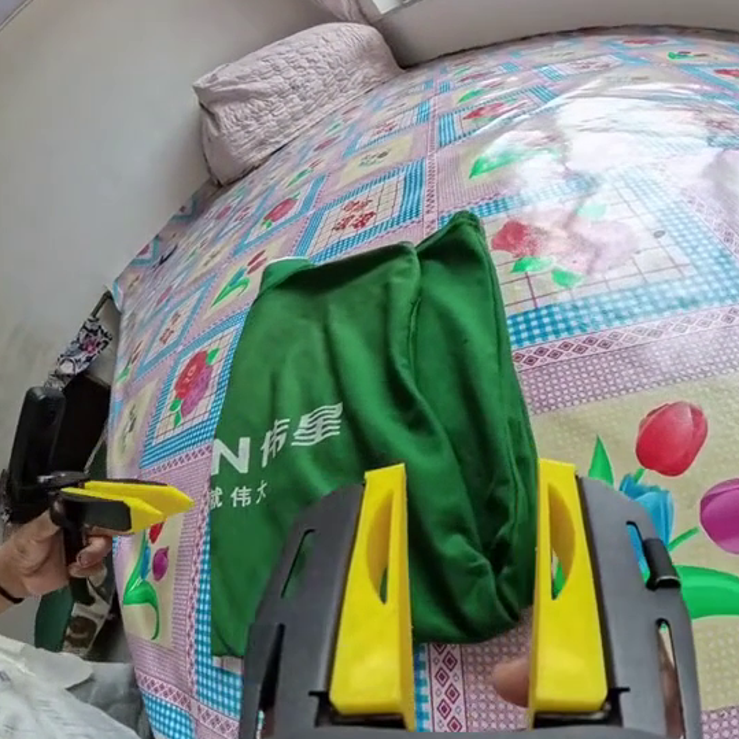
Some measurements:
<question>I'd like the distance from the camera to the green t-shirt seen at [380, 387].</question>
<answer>That's 323 millimeters.</answer>
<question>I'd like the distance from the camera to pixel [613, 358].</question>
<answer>That's 241 millimeters.</answer>
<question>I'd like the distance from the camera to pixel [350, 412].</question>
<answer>That's 323 millimeters.</answer>
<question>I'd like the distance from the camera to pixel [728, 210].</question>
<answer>That's 265 millimeters.</answer>
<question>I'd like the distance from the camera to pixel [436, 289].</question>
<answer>That's 370 millimeters.</answer>
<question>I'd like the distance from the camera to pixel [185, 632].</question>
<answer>That's 345 millimeters.</answer>
